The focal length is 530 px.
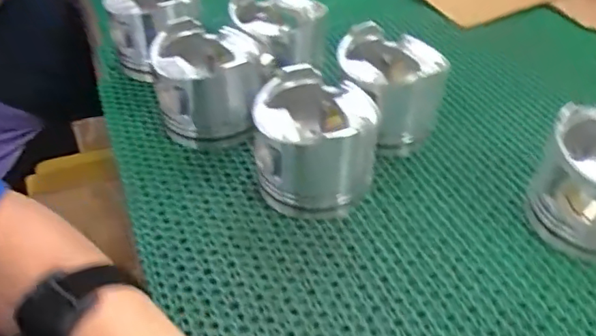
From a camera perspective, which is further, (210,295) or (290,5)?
(290,5)

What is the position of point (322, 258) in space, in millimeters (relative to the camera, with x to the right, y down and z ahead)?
(22, 79, 458)

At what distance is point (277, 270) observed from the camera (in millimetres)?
449

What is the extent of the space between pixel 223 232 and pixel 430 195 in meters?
0.206

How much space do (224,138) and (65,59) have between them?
424 mm

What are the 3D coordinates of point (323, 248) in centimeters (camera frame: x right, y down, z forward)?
(2.3, 7.1, 46.7)

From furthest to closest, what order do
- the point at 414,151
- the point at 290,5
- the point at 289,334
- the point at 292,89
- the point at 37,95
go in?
1. the point at 37,95
2. the point at 290,5
3. the point at 414,151
4. the point at 292,89
5. the point at 289,334

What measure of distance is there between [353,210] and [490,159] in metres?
0.181

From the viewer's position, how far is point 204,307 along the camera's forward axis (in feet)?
1.380

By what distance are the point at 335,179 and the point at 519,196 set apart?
0.657ft

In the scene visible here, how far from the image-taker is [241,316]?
16.38 inches

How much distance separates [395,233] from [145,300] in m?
0.258

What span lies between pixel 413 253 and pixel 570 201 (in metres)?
0.140

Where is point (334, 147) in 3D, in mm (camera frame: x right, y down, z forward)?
(30, -17, 436)

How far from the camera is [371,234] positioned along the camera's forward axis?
48.0cm

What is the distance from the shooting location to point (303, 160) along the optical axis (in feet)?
1.482

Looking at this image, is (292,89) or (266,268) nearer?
(266,268)

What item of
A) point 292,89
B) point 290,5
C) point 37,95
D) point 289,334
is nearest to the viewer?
point 289,334

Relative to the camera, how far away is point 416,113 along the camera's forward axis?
1.722ft

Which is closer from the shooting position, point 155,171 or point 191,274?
point 191,274

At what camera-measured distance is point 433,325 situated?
0.412m

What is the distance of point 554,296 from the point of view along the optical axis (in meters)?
0.434

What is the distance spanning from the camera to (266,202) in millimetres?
507
